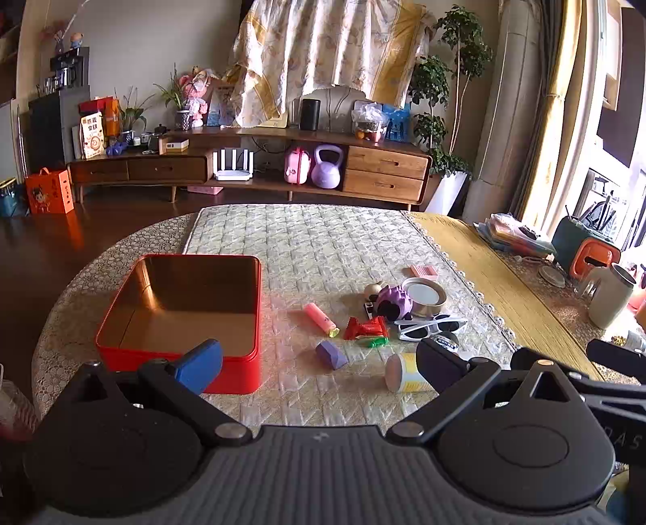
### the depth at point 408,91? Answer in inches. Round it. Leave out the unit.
63

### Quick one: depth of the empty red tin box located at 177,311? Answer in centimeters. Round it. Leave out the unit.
39

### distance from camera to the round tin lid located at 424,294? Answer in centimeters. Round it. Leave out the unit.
46

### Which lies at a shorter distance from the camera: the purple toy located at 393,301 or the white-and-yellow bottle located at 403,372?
white-and-yellow bottle

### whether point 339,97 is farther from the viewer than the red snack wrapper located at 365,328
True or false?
True.

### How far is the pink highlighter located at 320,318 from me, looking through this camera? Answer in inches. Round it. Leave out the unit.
16

